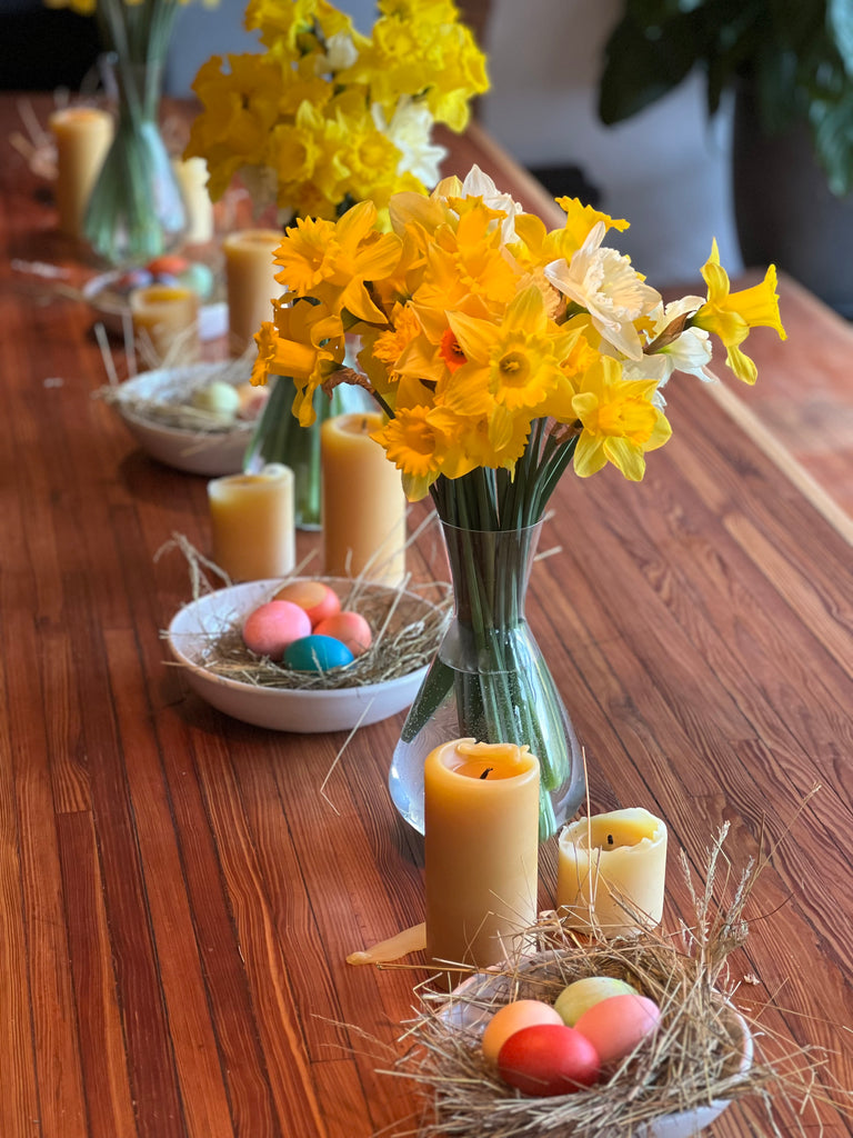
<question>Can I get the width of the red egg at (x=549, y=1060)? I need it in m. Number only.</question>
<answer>0.04</answer>
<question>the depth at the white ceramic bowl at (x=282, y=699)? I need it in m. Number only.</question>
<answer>1.53</answer>
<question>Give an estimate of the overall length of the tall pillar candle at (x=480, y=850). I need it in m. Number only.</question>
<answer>0.13</answer>
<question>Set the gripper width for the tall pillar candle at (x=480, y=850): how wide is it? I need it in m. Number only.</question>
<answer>0.07</answer>
